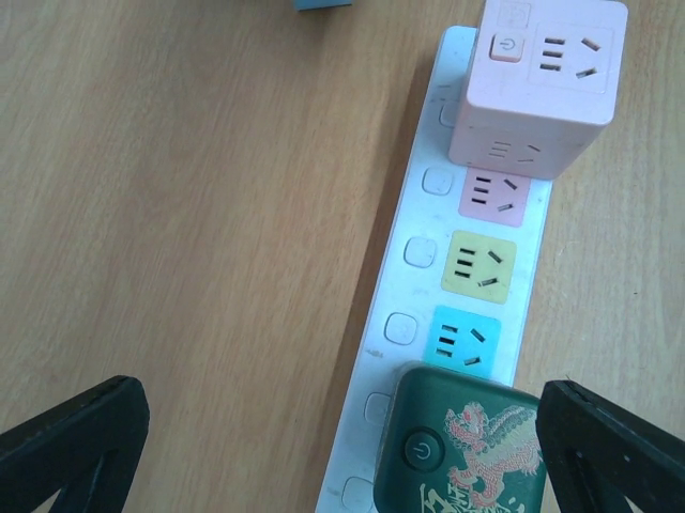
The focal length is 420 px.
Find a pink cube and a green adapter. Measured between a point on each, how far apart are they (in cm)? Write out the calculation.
Pink cube: pixel (546, 87), depth ~ 17.3 cm
Green adapter: pixel (466, 450), depth ~ 14.7 cm
Offset in the image plane ~ 14.5 cm
Depth offset = 17.3 - 14.7 = 2.6 cm
Total distance = sqrt(offset in the image plane**2 + depth offset**2) = sqrt(14.5**2 + 2.6**2) = 14.7 cm
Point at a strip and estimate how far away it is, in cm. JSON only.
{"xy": [409, 300], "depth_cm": 22.0}
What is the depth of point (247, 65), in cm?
30.2
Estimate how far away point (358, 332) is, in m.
0.250
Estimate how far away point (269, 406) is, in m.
0.247
